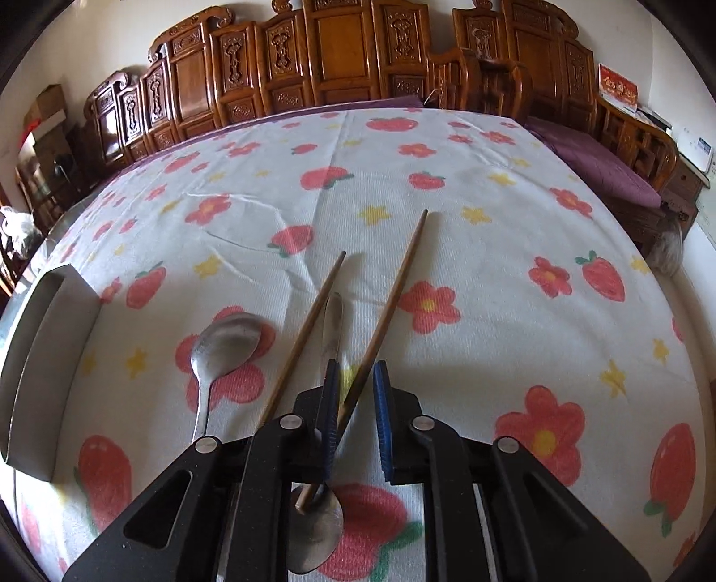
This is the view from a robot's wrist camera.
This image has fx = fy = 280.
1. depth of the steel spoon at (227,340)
Around 0.147 m.
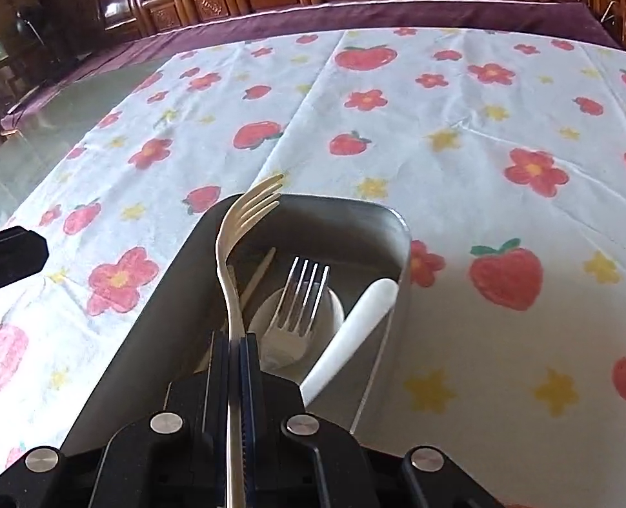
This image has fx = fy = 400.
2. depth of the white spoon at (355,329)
Around 0.175 m.
